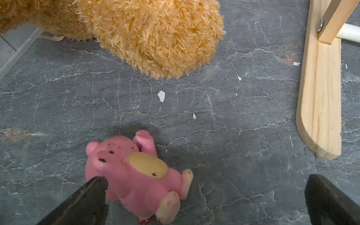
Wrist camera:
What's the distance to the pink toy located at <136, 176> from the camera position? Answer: Around 12.5 cm
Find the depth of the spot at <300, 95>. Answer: Around 16.1 cm
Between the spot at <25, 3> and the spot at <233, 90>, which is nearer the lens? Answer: The spot at <25, 3>
